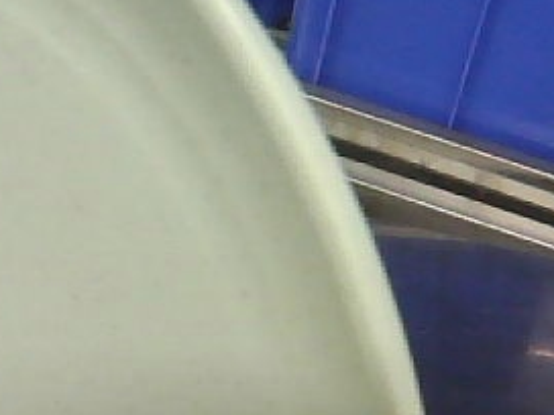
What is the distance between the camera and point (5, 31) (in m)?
0.142

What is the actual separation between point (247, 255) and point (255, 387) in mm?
19

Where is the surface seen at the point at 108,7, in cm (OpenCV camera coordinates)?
(-2.0, -2.5, 12.9)

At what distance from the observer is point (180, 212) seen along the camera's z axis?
137 millimetres

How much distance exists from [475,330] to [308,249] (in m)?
0.432

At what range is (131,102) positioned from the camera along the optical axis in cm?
13.5

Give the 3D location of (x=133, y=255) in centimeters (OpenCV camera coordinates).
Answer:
(-1.9, 0.7, 14.2)

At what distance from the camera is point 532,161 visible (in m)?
0.657

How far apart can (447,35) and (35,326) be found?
545 mm

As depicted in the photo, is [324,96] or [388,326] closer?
[388,326]

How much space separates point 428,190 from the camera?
66.5 cm

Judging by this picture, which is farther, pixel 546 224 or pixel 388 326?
pixel 546 224

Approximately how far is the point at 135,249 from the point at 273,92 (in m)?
0.042

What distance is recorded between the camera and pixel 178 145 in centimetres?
13.2

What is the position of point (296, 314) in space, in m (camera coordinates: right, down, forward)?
(0.002, 0.014, 0.128)

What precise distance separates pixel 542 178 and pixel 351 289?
0.561 m

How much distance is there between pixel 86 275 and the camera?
0.147 m

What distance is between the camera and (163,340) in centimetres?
14.4

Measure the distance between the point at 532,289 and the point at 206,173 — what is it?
47.5cm

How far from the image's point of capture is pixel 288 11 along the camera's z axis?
79.8cm
